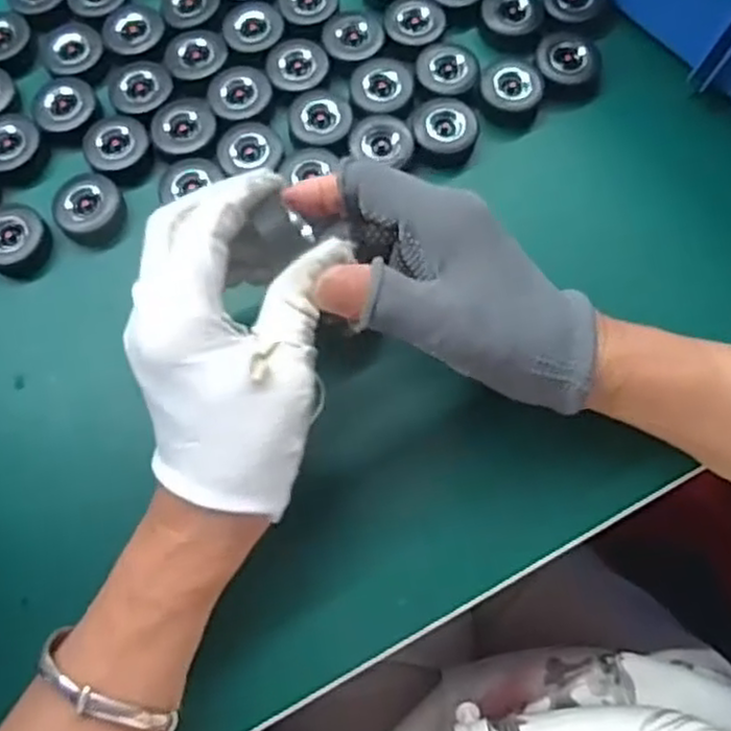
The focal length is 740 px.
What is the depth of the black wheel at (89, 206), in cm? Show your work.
Edges: (51, 210), (126, 210)
Real size ≈ 4.2 cm
Apparent size = 126 - 51 = 75 px
Depth = focal length × real size / apparent size = 740 × 4.2 / 75 = 41.4 cm
